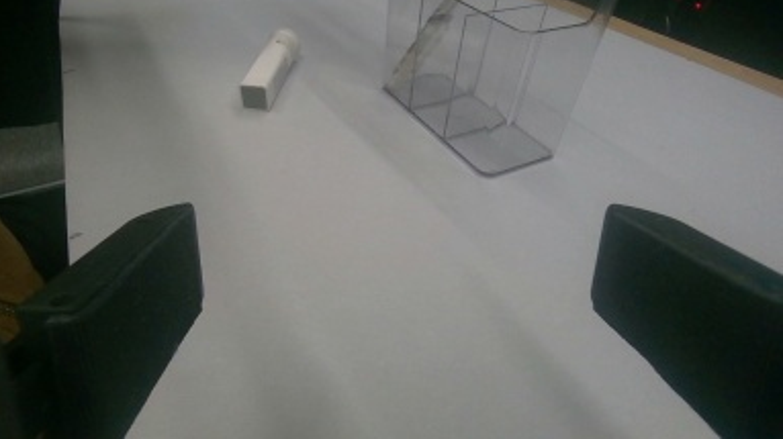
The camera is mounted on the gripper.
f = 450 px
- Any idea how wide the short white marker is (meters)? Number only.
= 0.024
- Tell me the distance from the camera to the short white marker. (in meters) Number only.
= 0.315
